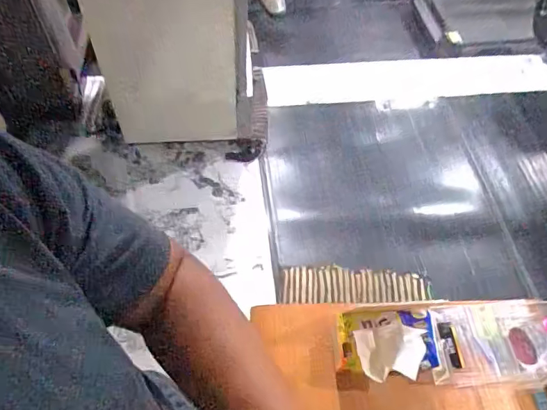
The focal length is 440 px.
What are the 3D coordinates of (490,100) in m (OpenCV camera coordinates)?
(1.269, -0.613, 2.596)

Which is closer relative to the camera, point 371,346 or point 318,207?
point 371,346

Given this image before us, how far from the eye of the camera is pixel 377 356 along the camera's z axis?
0.79 metres

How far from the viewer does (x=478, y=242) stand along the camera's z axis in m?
2.17

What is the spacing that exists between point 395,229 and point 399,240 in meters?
0.07

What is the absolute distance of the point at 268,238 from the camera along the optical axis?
6.616 ft

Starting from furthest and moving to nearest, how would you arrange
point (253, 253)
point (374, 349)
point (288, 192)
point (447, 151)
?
point (447, 151) → point (288, 192) → point (253, 253) → point (374, 349)

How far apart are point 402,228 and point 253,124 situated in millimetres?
917

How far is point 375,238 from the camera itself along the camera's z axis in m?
2.13

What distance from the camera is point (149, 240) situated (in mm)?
397

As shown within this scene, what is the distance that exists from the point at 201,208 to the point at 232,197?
158 millimetres

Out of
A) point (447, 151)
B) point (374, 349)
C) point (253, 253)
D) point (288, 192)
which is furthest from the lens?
point (447, 151)

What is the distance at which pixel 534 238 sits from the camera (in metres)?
2.12

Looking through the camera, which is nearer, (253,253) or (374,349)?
(374,349)

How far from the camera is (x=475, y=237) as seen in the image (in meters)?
2.19

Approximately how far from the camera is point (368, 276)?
1.91m

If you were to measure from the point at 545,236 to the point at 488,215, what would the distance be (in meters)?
0.27

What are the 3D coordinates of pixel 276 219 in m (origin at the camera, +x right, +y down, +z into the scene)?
(0.013, 0.071, 2.115)

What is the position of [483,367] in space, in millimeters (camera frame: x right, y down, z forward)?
(406, 314, 859)

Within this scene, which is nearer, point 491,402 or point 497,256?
point 491,402

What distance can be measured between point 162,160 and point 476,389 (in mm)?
1732

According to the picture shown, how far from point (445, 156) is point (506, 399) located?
5.977 feet

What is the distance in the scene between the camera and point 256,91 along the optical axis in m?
2.22
